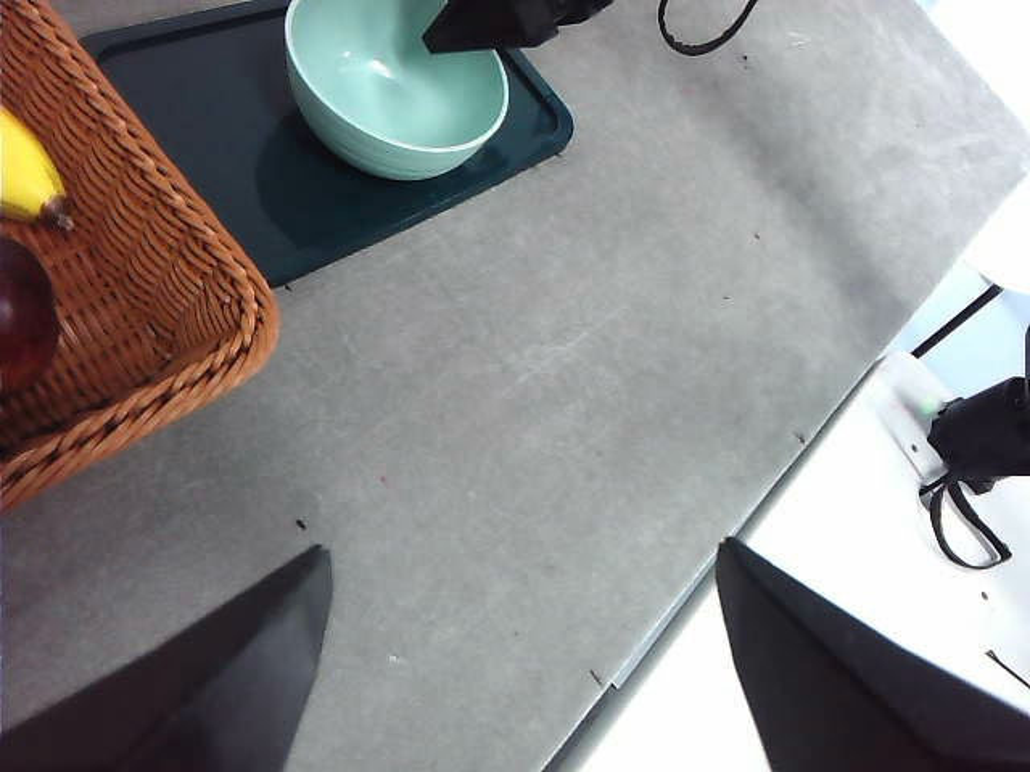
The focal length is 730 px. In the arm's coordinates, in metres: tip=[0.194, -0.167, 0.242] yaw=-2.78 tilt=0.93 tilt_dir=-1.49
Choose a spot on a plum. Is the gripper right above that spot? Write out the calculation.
Plum: pixel (24, 316)
Spot straight below the gripper: (338, 714)
Error right in the image: about -0.138 m
Error up in the image: about 0.119 m
Image right, in the arm's axes = (cos(yaw), sin(yaw)) = (cos(-2.78), sin(-2.78)) = (-0.935, -0.354)
Image up, in the arm's axes = (-sin(yaw), cos(yaw)) = (0.354, -0.935)
Move = error right * image right + error up * image up = -0.138 * (-0.935, -0.354) + 0.119 * (0.354, -0.935) = (0.171, -0.062) m
New position = tip + move = (0.194, -0.167) + (0.171, -0.062) = (0.365, -0.229) m
Distance to move = sqrt(0.171^2 + (-0.062)^2) = 0.182 m
Lined up (within 0.02 m)? 0.182 >= 0.02, so no
